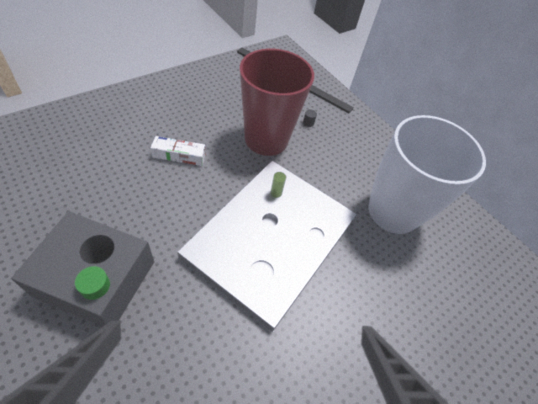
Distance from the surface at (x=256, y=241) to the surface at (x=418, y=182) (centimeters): 16.9 cm
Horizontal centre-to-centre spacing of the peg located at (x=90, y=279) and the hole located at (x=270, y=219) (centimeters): 18.0 cm
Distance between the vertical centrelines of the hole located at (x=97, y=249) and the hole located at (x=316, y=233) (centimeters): 21.6 cm
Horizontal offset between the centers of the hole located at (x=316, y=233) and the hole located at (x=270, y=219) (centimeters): 5.3 cm
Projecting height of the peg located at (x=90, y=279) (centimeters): 1.4 cm
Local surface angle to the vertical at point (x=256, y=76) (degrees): 7°
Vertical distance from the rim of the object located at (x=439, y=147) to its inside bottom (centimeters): 11.0 cm
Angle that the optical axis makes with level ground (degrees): 54°
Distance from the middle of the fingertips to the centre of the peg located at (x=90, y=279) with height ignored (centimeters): 14.1 cm
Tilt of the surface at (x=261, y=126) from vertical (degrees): 7°
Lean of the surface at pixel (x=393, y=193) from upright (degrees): 5°
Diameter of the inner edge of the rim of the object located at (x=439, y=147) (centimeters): 8.3 cm
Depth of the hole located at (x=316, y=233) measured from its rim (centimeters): 0.4 cm
